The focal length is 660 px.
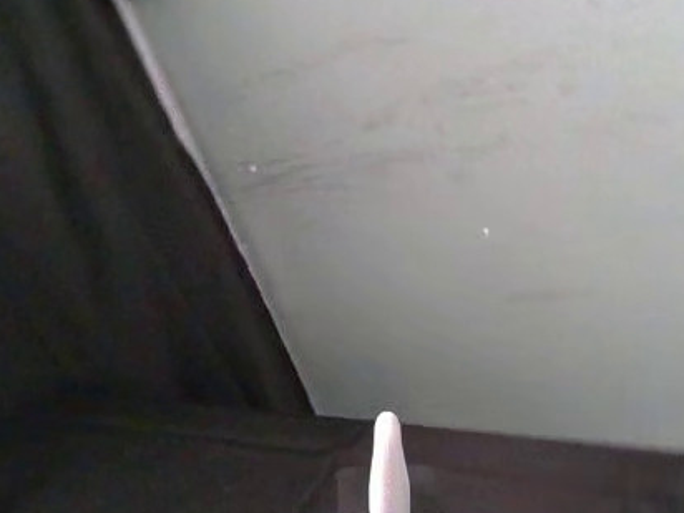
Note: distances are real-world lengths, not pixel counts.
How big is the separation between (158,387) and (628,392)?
2.215 ft

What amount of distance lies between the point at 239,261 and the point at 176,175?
160 millimetres

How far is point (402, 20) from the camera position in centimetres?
70.6

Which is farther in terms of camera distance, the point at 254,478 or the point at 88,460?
the point at 88,460

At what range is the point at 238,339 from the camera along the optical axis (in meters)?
1.027

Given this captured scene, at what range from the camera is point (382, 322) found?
94.7 cm

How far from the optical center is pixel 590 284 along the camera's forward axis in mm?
737

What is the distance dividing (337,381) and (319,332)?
0.091 metres

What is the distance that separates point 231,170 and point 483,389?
0.479 meters

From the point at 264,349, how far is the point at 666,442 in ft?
1.882

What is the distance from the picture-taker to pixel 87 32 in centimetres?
89.5

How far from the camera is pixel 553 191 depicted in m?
0.707

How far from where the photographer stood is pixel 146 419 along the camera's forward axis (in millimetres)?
745

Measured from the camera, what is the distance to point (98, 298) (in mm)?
967

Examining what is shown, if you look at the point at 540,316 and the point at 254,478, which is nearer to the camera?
the point at 254,478

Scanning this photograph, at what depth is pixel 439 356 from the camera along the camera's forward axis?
3.006 ft

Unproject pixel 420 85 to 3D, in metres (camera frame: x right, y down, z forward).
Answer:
(0.089, -0.193, 0.732)

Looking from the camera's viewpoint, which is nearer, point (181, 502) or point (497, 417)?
point (181, 502)

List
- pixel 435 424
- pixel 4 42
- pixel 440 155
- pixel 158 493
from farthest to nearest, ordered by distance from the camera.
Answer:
pixel 435 424 → pixel 4 42 → pixel 440 155 → pixel 158 493

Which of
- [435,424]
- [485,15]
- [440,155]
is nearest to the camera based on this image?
[485,15]

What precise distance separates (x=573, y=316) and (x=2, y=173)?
763mm

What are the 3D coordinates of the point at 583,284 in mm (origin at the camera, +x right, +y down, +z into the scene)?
(274, 32, 741)

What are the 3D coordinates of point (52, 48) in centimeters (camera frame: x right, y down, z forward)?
(-39.8, -28.5, 88.7)
